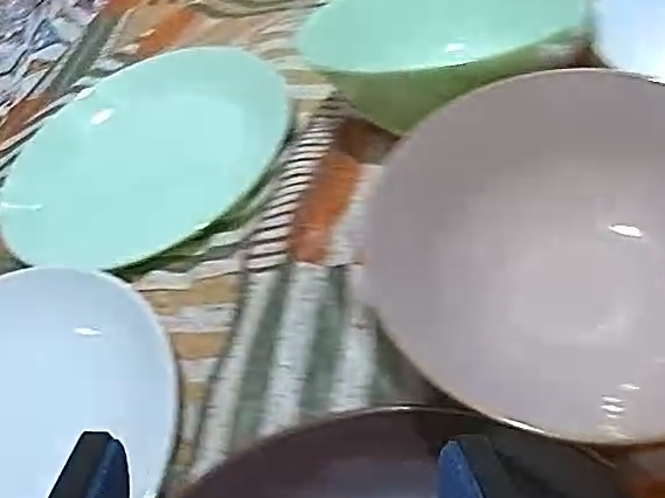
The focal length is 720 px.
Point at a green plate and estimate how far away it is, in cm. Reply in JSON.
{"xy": [147, 158], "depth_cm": 41.8}
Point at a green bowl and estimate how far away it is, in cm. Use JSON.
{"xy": [445, 29], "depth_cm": 36.5}
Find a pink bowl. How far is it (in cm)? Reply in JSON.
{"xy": [597, 251], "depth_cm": 26.3}
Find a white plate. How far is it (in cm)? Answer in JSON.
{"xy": [1, 433], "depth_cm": 30.5}
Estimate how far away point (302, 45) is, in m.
0.329
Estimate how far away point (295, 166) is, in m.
0.335
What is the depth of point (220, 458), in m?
0.255
